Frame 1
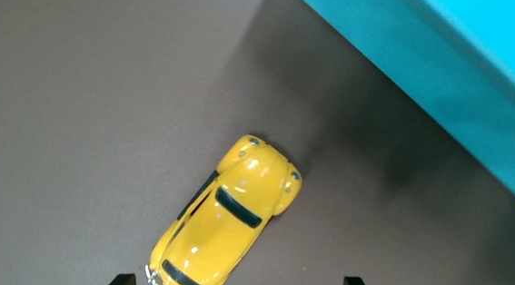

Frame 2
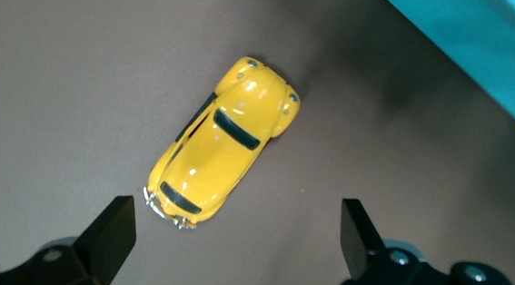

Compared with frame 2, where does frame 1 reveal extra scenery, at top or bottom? Top
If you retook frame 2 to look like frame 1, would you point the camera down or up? Up
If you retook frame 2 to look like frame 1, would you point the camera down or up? Up
